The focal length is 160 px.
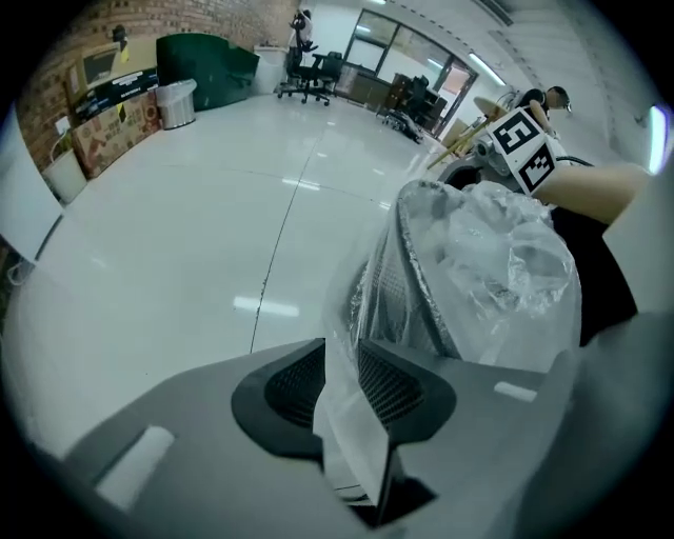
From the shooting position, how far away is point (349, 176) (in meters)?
0.639

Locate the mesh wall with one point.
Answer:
(405, 283)

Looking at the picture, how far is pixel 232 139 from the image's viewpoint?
22.74 inches

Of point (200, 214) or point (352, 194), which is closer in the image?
point (200, 214)

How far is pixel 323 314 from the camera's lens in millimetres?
320

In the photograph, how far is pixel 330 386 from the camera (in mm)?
253

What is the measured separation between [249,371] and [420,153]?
2.207 meters

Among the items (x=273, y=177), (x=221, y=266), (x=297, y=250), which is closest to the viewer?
(x=221, y=266)

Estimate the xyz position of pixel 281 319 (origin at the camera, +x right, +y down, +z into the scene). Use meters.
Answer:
(-0.111, 0.106, 0.290)

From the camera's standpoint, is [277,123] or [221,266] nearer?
[221,266]

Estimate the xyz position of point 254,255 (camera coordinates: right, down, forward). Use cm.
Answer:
(-19.4, -2.2, 33.8)

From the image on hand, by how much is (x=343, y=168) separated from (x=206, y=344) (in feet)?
2.551

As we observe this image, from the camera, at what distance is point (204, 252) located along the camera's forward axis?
0.301 meters

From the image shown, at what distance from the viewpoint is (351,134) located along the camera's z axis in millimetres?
1040

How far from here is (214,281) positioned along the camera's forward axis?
0.919 ft

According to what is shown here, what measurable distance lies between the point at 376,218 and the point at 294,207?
279 mm

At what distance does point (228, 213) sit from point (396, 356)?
0.484 metres

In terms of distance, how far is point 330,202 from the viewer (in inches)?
19.95
